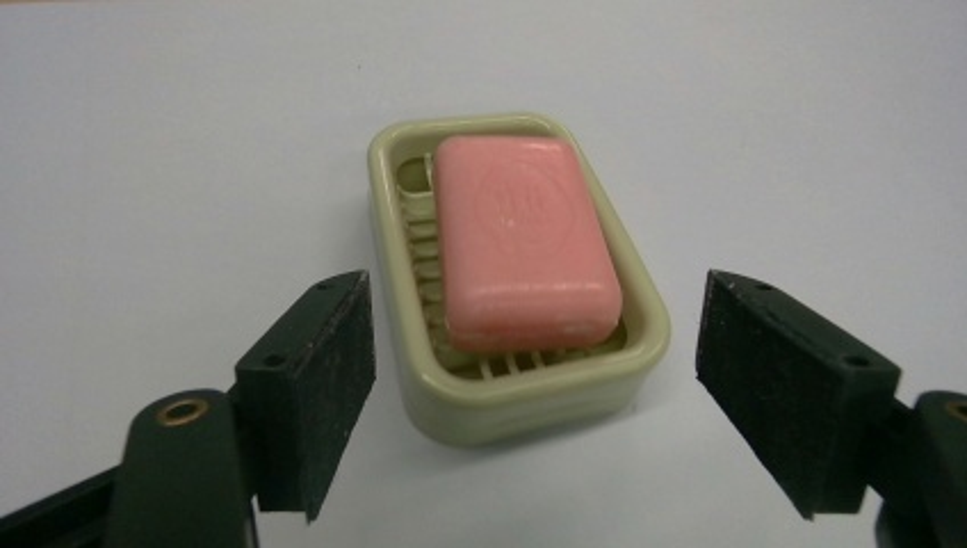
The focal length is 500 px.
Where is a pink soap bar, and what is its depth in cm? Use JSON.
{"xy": [525, 240], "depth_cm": 15.2}
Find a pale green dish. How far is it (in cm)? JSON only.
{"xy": [637, 364], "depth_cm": 14.7}
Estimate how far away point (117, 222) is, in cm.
19.5
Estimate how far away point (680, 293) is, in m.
0.20
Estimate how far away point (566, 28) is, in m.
0.32
